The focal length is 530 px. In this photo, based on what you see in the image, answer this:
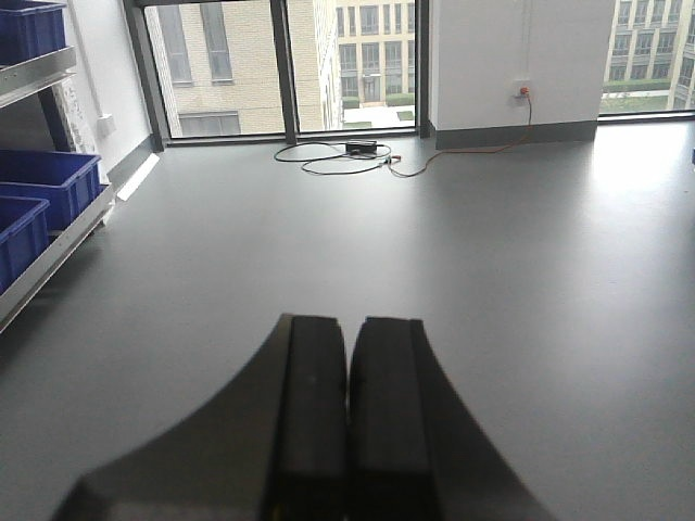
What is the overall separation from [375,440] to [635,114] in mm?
3615

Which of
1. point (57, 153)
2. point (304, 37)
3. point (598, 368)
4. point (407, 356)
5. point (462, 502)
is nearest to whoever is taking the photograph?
point (462, 502)

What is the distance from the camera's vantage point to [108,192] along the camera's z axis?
216.6 centimetres

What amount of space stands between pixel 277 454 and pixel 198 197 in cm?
260.6

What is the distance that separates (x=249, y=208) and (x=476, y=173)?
111.9cm

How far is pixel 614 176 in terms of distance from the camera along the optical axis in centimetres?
247.8

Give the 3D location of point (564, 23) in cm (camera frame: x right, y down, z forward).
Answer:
(113.4, -106.1, 270.5)

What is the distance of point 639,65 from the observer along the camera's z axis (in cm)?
309.1

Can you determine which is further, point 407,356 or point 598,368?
point 598,368

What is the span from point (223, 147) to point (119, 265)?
144.8 cm

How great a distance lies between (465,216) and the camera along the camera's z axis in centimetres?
221.0

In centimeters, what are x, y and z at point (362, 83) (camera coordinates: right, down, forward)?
(14.5, -90.7, 319.4)

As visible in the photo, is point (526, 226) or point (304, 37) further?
point (304, 37)

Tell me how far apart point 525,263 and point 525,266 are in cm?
2.6

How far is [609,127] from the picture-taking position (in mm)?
3114

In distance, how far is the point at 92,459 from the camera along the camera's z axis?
121.7 centimetres

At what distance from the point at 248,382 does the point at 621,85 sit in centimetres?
357.9

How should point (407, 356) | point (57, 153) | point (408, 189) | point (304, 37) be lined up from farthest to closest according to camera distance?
point (304, 37) > point (408, 189) > point (57, 153) > point (407, 356)

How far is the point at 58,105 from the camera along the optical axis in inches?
83.01

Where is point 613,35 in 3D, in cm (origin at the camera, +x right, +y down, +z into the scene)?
(154.4, -112.1, 302.8)

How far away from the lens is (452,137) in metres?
2.952

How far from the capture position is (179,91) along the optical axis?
3.274m
